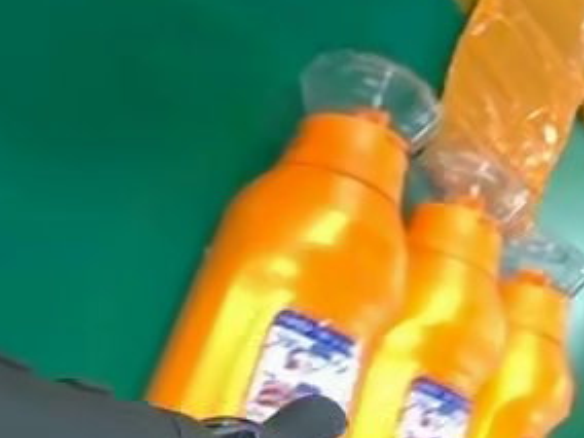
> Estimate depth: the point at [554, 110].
The depth is 0.538 metres.
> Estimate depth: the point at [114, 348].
The depth is 0.348 metres.
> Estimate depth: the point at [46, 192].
The depth is 0.327 metres.
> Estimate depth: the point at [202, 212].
The depth is 0.373 metres.
